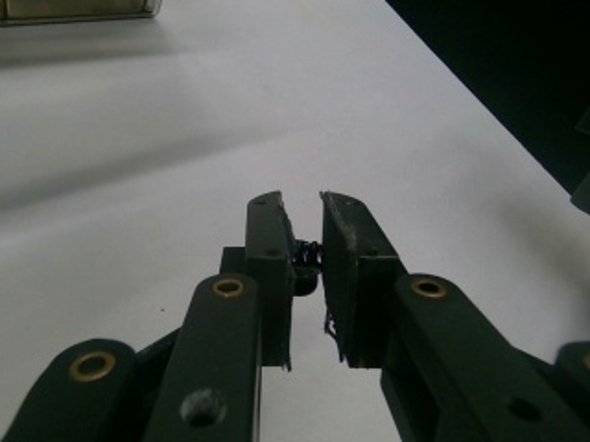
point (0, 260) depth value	12.6 centimeters
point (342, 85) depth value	29.6 centimeters
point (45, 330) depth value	12.3 centimeters
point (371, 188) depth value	24.8 centimeters
